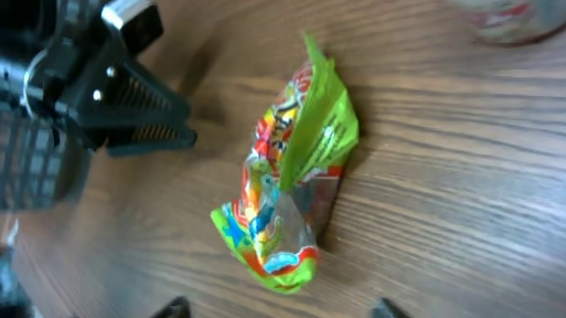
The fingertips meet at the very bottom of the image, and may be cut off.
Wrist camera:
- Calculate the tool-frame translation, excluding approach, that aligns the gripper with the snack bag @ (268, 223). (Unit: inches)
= left 0.3 and down 1.3
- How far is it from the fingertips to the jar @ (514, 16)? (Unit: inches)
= 6.7
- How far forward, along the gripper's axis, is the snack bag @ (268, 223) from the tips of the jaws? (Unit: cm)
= 10.6
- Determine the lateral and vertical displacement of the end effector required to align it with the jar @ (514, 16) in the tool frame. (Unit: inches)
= right 4.2 and up 2.9
